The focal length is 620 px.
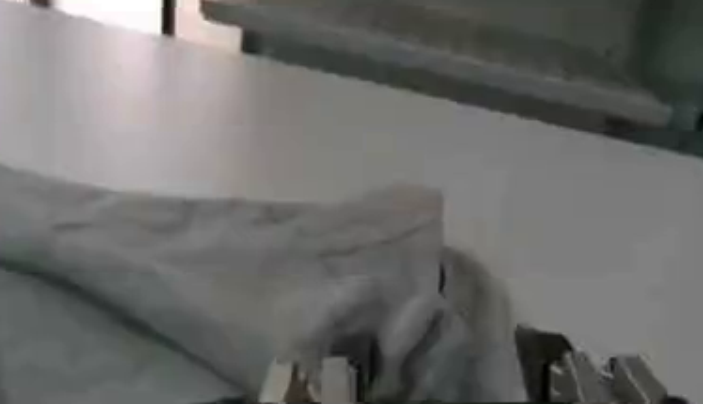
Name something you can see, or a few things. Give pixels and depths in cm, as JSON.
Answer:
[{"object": "bunched shirt", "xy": [108, 294], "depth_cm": 26.4}]

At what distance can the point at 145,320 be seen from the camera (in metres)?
0.258

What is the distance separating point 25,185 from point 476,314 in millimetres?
238

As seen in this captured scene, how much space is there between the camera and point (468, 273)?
1.058 feet

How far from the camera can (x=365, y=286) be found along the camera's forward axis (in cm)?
27.5

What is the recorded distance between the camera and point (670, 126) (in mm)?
1114

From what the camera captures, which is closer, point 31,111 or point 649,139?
point 31,111

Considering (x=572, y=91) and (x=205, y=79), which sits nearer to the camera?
(x=205, y=79)

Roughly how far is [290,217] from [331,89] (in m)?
0.286

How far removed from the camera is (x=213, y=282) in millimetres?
277

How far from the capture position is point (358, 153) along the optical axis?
0.463m

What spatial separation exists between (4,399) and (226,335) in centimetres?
7.3

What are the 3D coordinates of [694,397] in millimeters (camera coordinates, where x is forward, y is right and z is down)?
(261, 155, 89)

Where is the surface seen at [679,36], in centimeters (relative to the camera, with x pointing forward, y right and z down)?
(122.2, 68.1, -34.5)

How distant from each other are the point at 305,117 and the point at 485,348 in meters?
0.301

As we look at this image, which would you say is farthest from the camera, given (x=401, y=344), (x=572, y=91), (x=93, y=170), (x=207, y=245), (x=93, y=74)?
(x=572, y=91)

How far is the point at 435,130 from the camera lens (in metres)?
0.542

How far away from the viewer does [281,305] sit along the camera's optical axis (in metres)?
0.270
